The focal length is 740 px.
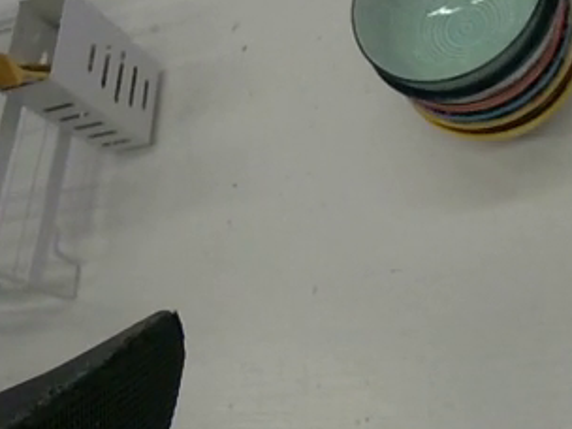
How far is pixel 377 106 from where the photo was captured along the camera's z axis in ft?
1.82

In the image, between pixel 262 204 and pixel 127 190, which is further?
pixel 127 190

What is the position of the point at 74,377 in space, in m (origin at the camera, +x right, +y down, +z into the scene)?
(-0.031, 0.024, 0.114)

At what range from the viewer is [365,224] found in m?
0.53

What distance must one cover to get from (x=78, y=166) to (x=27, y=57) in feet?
0.39

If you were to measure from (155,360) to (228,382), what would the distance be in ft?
1.33

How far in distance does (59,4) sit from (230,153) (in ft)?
0.55

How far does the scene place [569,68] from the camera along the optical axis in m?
0.41

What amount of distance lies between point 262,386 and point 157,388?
388 millimetres

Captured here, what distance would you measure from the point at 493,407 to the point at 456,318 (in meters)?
0.06

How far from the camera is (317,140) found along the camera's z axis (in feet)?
1.88

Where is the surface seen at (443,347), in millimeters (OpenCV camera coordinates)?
(101, 85, 466)

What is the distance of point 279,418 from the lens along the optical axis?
0.51 meters

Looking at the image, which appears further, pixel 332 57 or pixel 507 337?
pixel 332 57

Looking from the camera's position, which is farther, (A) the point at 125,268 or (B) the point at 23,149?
(B) the point at 23,149

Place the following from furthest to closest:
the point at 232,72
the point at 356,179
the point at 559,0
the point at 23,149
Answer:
the point at 23,149
the point at 232,72
the point at 356,179
the point at 559,0

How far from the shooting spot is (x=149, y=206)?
631 mm

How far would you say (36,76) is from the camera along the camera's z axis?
0.55 m

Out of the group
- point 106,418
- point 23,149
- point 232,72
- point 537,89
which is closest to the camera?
point 106,418

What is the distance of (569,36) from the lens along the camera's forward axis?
0.40 meters

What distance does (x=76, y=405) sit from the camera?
110 mm

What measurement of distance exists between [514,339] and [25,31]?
430 mm

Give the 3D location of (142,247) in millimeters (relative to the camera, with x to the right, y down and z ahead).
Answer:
(-113, 26, 619)
